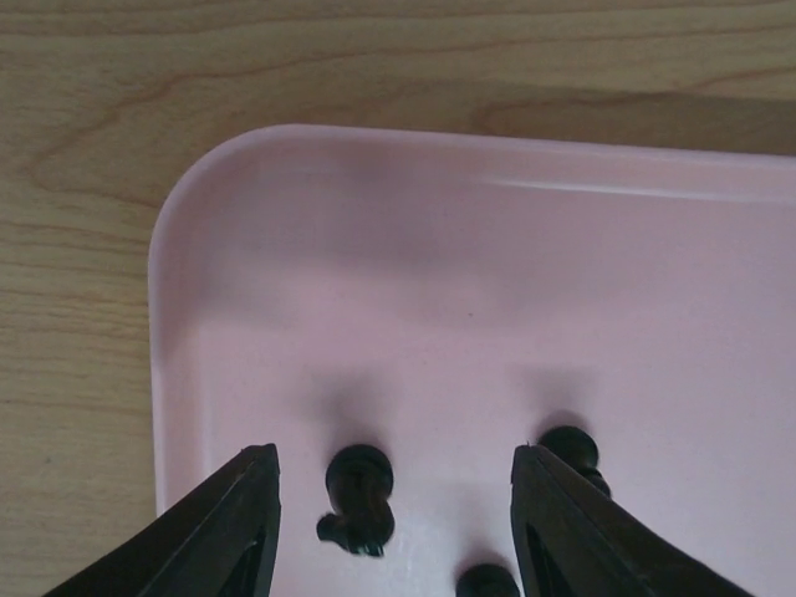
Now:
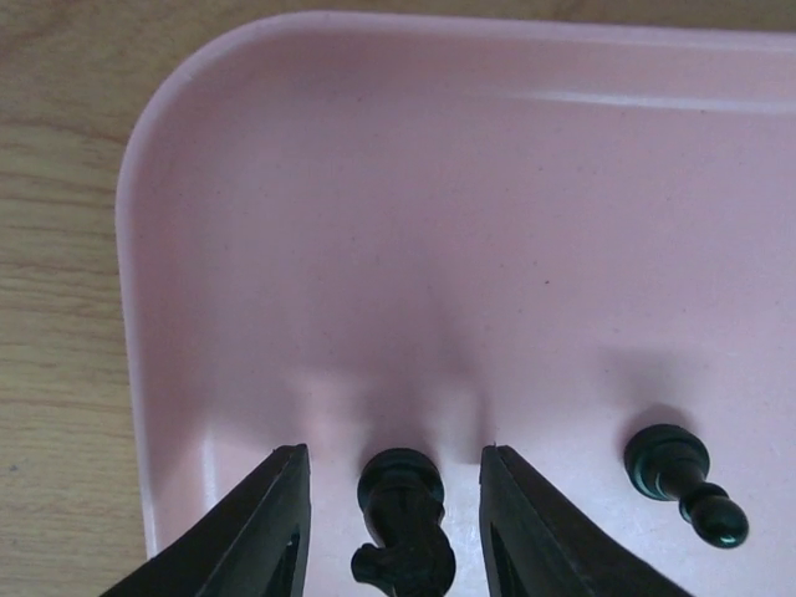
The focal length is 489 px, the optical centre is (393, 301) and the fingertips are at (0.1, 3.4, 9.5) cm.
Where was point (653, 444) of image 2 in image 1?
[555, 440]
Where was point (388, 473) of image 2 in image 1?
[349, 462]
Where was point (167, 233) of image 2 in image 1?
[184, 276]
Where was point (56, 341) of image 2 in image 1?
[90, 357]
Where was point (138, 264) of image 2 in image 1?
[163, 299]
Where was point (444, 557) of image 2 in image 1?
[387, 523]
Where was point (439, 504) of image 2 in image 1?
[387, 485]
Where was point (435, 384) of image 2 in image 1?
[388, 393]
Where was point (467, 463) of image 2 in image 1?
[411, 455]
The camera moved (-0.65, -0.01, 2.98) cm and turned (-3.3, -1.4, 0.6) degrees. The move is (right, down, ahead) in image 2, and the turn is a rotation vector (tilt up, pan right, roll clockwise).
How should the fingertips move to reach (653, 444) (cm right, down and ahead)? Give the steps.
Same point in image 1: (555, 440)
Lens distortion: small
Corrected for the turn = (555, 440) rotated by (3.3, 1.4, -0.6) degrees = (567, 409)
Shift in x = 567 − 653 = -86 px
Pixels from centre = 567 − 393 = 174 px
Depth = (focal length × move right − pixels from centre × move ahead) ÷ shift = (489 × (-0.65) − 174 × 2.98) ÷ (-86) = (-317.85 − 518.52) ÷ (-86) = -836.37 ÷ (-86) = 9.7 cm
Right of the camera = (x − centre x) × depth ÷ focal length = (653 − 393) × 9.7 ÷ 489 = 5.2 cm
Down from the camera = (y − centre y) × depth ÷ focal length = (444 − 301) × 9.7 ÷ 489 = 2.8 cm
Offset = (right, down, depth) − fingertips = (5.2, 2.8, 9.7) − (0.1, 3.4, 9.5) = (5.1, -0.6, 0.2) cm
Between the fingers? no
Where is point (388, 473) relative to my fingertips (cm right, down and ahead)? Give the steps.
Same point in image 1: (349, 462)
Lens distortion: small
Corrected for the turn = (349, 462) rotated by (3.3, 1.4, -0.6) degrees = (363, 431)
Shift in y = 431 − 473 = -42 px
Pixels from centre = 431 − 301 = 130 px
Depth = (focal length × move down − pixels from centre × move ahead) ÷ shift = (489 × (-0.01) − 130 × 2.98) ÷ (-42) = (-4.89 − 387.4) ÷ (-42) = -392.29 ÷ (-42) = 9.3 cm
Right of the camera = (x − centre x) × depth ÷ focal length = (388 − 393) × 9.3 ÷ 489 = -0.1 cm
Down from the camera = (y − centre y) × depth ÷ focal length = (473 − 301) × 9.3 ÷ 489 = 3.3 cm
Offset = (right, down, depth) − fingertips = (-0.1, 3.3, 9.3) − (0.1, 3.4, 9.5) = (-0.2, -0.1, -0.2) cm
Between the fingers? yes
